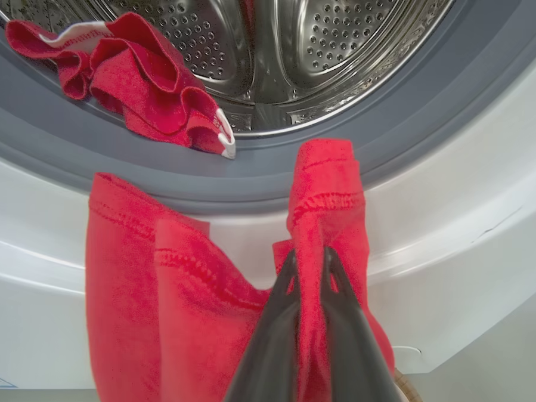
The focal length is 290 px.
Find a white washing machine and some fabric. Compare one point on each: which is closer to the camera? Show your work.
White washing machine: pixel (519, 130), depth ≈ 16.2 cm
Fabric: pixel (119, 63), depth ≈ 18.3 cm
Comparison: 16.2 < 18.3
Answer: white washing machine
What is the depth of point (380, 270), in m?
0.215
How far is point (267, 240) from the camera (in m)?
0.205
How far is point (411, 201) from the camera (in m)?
0.191
